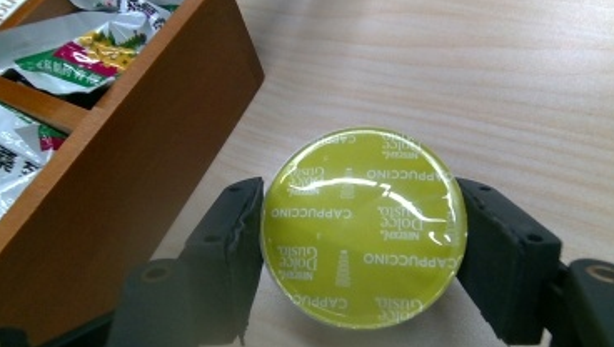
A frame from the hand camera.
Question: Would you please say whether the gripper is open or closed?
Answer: Closed around an object.

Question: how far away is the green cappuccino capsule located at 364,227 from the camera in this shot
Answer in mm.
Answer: Somewhere near 77 millimeters.

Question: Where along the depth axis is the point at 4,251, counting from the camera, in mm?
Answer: Looks like 91 millimeters.

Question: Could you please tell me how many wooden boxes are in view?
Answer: There is one wooden box.

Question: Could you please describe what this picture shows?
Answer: A dark gripper is around a coffee capsule with a shiny yellow-green lid above a light wood-grain surface, next to a brown wooden box holding some wrapped packets.

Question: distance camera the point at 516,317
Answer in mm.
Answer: About 68 millimeters from the camera.

